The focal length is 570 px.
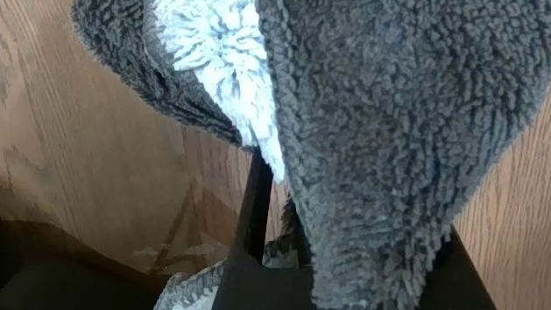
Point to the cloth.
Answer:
(386,23)

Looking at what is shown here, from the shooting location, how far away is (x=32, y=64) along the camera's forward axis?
46.6cm

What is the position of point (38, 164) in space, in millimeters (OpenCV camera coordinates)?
(-217, 7, 515)

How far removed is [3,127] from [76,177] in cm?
7.6

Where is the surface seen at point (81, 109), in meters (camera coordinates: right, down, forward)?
(-0.169, -0.041, 0.486)

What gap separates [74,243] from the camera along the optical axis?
55.8 cm

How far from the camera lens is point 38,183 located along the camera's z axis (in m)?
0.526

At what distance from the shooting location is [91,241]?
0.556m

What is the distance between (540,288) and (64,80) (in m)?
0.494

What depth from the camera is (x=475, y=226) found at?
21.11 inches

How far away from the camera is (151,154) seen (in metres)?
0.507

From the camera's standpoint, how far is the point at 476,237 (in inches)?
21.40

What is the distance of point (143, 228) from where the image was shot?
0.547m
